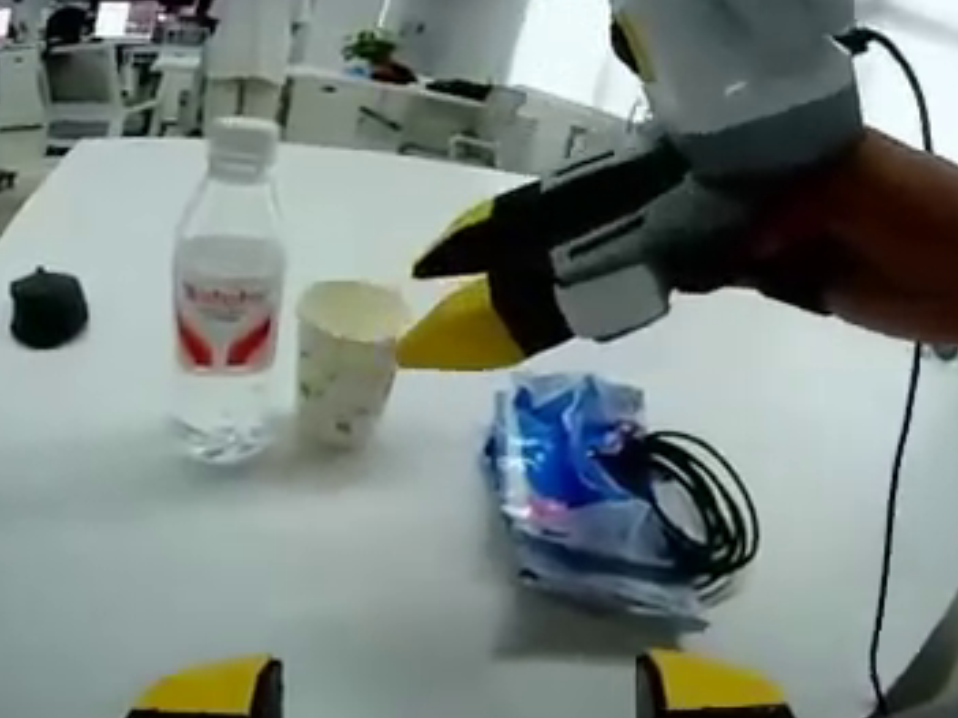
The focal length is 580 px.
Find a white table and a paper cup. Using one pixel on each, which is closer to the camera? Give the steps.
White table: at (113, 577), depth ≈ 22.1 cm
Paper cup: at (345, 359), depth ≈ 28.8 cm
Compare the depths: 22.1 < 28.8
Answer: white table
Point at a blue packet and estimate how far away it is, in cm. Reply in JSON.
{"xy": [571, 481], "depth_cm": 31.7}
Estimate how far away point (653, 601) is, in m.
0.267
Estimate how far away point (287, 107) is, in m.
2.779
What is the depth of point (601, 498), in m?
0.294
